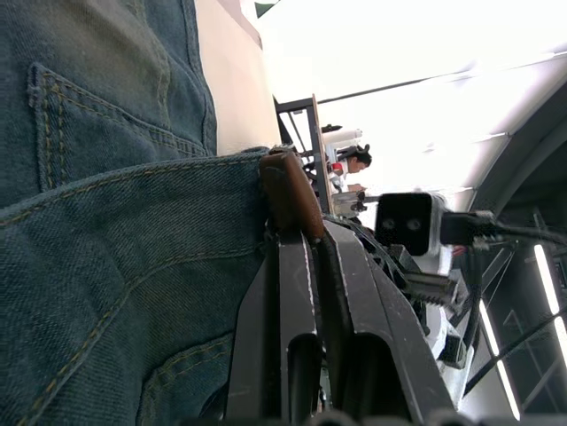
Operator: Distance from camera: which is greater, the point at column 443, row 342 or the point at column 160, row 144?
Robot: the point at column 443, row 342
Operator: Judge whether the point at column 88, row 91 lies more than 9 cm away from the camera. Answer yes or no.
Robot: Yes
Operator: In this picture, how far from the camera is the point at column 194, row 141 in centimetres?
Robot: That's 23.2 cm.
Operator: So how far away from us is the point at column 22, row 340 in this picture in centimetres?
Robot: About 7.8 cm from the camera.
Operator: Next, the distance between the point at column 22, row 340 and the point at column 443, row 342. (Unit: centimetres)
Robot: I'd say 23.2 cm.
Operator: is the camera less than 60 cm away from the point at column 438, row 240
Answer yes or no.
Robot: Yes
